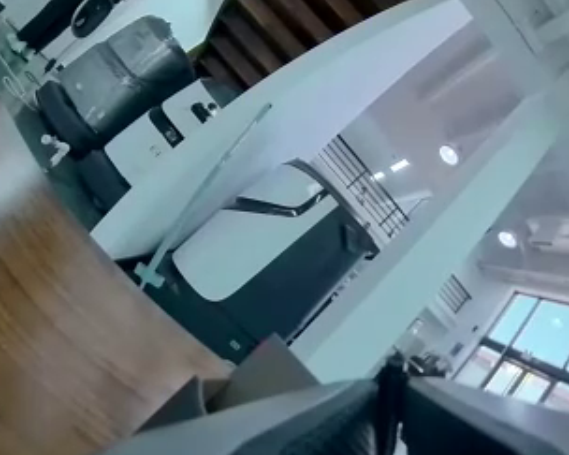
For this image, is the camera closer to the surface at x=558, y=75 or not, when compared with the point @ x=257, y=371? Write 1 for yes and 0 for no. 0
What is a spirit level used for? A spirit level is used to check whether a surface is perfectly horizontal or vertical.
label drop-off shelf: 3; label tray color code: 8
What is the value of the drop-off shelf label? The drop-off shelf label is 3.
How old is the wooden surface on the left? The photo can't show how old the wooden surface is.
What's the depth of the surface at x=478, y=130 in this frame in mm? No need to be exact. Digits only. 4747
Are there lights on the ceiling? Yes, there are bright round lights on the ceiling.
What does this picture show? It shows a tilted view of a bright indoor space, with a brown wooden surface, large white panels, dark equipment, round ceiling lights and tall windows, and gripper parts along the bottom edge.
